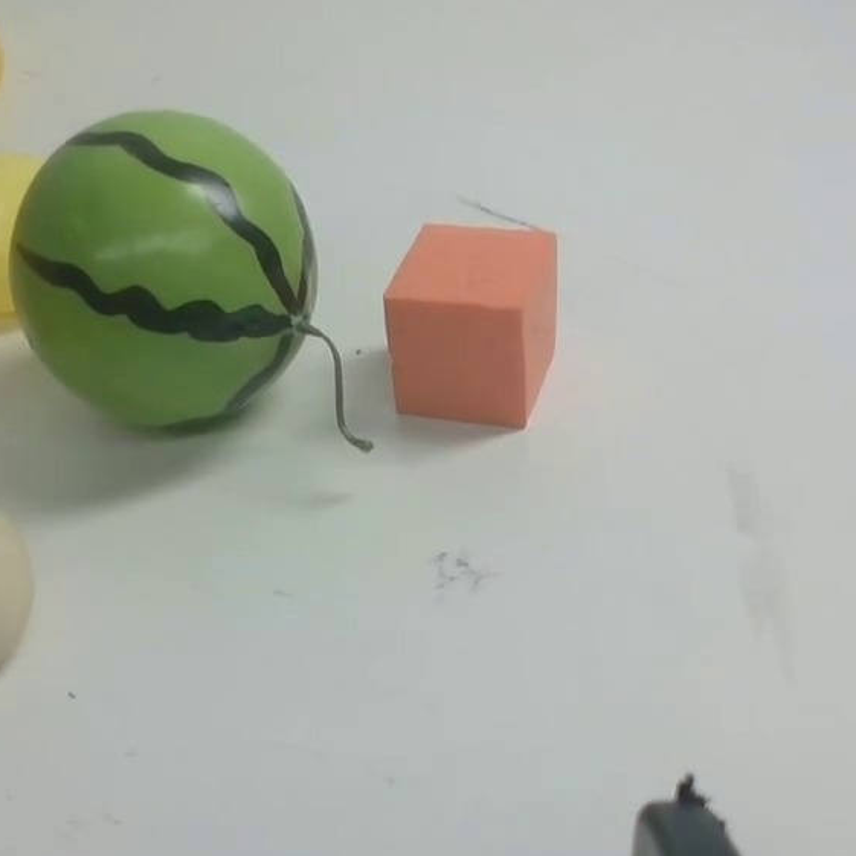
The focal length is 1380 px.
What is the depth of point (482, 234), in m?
0.35
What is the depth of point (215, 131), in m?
0.33
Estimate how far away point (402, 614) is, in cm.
31.1
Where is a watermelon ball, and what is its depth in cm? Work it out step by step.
Position in the image: (162, 244)
Edge pixels: (120, 115), (204, 421)
Apparent size = sqrt((204 - 120)^2 + (421 - 115)^2) = 317 px
Physical size ≈ 7.5 cm
Depth = focal length * physical size / apparent size = 1380 * 7.5 / 317 = 32.6 cm
